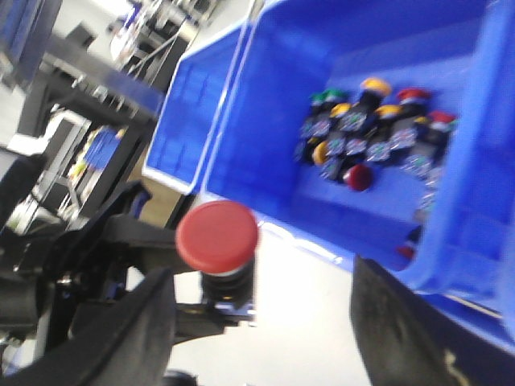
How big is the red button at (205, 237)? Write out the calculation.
Real size ≈ 3.7 cm
Edge pixels: (175, 237), (257, 237)
Size in pixels = 257 − 175 = 82 px
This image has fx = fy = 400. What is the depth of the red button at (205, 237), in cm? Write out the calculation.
Distance from the camera = focal length × real size / size in pixels = 400 × 3.7 / 82 = 18.0 cm
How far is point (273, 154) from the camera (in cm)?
66.2
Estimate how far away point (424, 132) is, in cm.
45.6
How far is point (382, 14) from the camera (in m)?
0.522
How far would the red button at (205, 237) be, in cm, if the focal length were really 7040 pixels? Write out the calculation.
Distance from the camera = focal length × real size / size in pixels = 7040 × 3.7 / 82 = 317.7 cm
